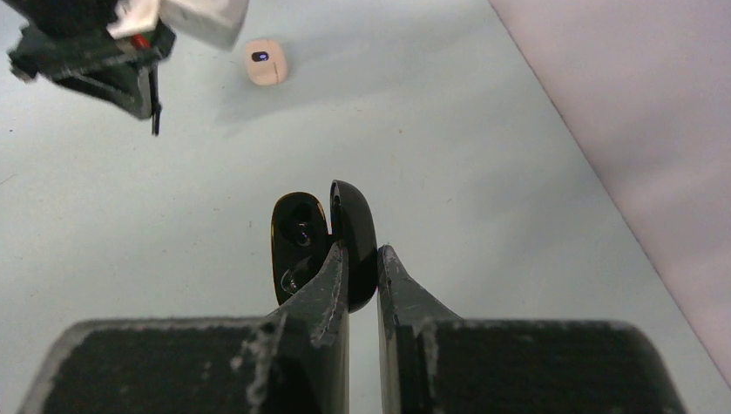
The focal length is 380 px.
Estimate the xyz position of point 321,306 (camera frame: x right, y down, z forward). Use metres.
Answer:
(-0.010, 0.022, 0.084)

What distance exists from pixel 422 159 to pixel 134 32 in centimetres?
32.7

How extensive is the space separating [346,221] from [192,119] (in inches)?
13.06

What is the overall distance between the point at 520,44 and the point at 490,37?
48mm

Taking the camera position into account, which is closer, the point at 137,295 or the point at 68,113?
the point at 137,295

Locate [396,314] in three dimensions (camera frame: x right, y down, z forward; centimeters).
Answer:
(0.7, 2.3, 7.9)

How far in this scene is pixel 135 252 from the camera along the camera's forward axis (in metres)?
0.358

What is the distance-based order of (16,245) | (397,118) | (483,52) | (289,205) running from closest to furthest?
(289,205)
(16,245)
(397,118)
(483,52)

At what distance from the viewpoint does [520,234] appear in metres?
0.478

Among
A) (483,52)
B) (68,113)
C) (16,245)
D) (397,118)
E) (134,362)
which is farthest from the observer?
(483,52)

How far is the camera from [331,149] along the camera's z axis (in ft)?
1.441

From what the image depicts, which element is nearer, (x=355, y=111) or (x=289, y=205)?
(x=289, y=205)

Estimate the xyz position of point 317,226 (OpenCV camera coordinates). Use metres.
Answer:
(-0.020, 0.008, 0.157)

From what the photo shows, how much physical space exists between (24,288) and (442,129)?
46.4 cm

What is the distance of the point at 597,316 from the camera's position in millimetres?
477

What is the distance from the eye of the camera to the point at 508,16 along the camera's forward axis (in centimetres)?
55.8

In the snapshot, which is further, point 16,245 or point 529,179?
point 529,179

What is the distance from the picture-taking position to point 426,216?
0.449m

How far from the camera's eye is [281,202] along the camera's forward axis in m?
0.159

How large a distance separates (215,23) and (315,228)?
0.464ft

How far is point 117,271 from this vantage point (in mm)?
350

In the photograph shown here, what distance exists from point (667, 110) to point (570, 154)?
123 mm

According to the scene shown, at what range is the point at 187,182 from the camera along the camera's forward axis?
15.25 inches
